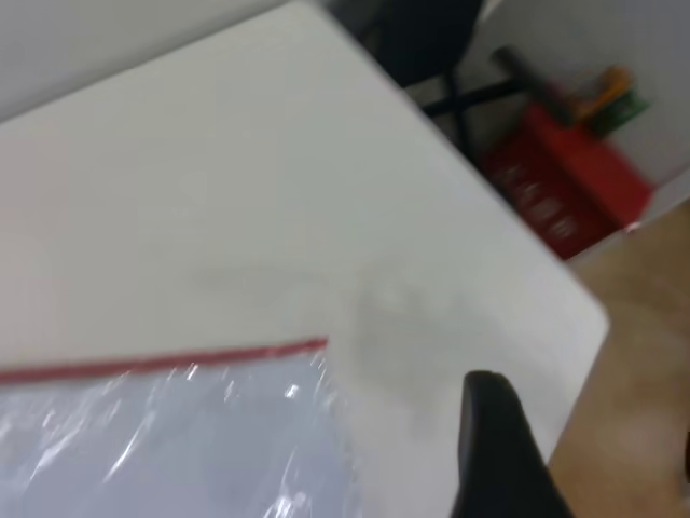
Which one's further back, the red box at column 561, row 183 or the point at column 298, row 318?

The red box at column 561, row 183 is the farther one.

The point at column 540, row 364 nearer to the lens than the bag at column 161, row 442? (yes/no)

No.

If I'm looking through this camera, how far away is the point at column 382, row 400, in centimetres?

About 65 cm from the camera.

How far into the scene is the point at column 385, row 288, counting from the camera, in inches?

29 in.

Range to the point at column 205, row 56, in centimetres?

Roughly 75 cm.

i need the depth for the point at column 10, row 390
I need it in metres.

Roughly 0.48 m.

